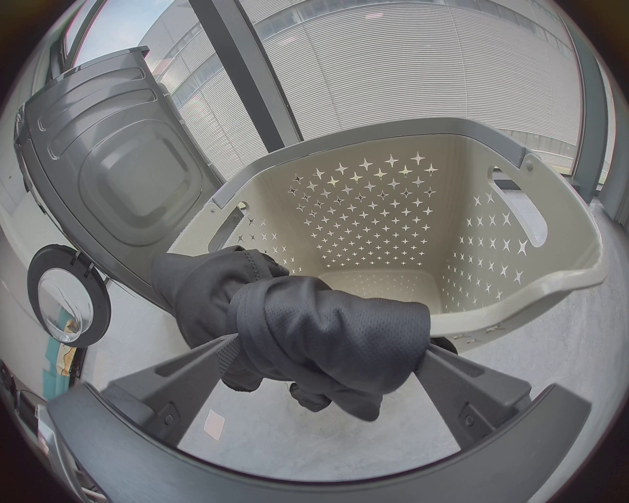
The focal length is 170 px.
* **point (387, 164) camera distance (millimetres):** 234
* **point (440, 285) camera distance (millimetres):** 334
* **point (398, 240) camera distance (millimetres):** 339
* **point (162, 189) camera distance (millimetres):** 301
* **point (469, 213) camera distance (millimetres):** 197
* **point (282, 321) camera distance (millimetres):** 91
